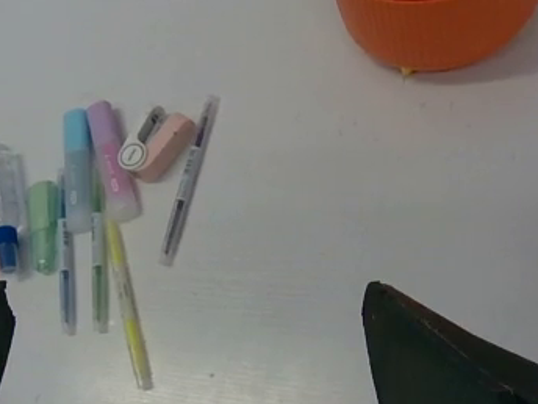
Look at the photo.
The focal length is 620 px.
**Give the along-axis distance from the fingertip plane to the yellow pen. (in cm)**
23.1 cm

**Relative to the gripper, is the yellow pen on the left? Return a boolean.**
True

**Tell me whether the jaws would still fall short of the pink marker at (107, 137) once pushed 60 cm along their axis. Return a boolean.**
False

